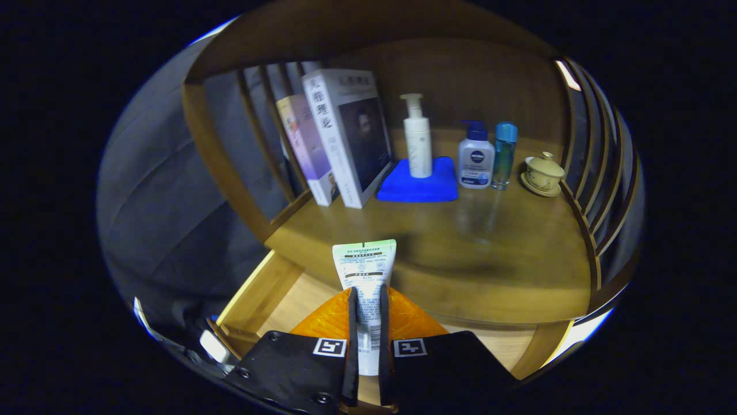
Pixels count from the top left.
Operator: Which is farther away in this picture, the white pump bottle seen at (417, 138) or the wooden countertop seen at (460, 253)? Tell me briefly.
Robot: The white pump bottle.
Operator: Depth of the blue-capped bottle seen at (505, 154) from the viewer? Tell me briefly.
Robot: It's 23.7 centimeters away.
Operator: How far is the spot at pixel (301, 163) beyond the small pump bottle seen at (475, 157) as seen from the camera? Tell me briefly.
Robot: The spot at pixel (301, 163) is farther by 4.2 centimeters.
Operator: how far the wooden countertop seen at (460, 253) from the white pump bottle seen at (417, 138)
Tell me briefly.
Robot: Just about 21.4 centimeters.
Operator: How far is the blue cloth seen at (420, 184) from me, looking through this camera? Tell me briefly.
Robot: Its depth is about 30.2 centimeters.
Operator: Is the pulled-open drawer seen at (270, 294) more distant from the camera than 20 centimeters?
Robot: Yes
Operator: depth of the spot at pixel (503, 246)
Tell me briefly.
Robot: About 19.8 centimeters from the camera.
